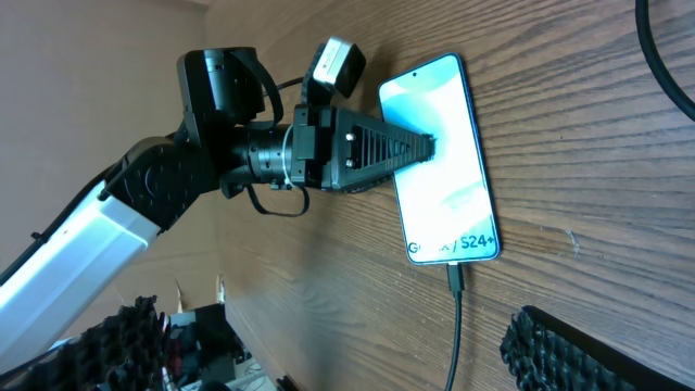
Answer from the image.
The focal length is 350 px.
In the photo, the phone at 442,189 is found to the right of the gripper.
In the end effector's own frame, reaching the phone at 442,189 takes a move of 7.9 cm to the right, 4.5 cm down and 19.3 cm forward.
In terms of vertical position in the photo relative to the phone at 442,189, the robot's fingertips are further down.
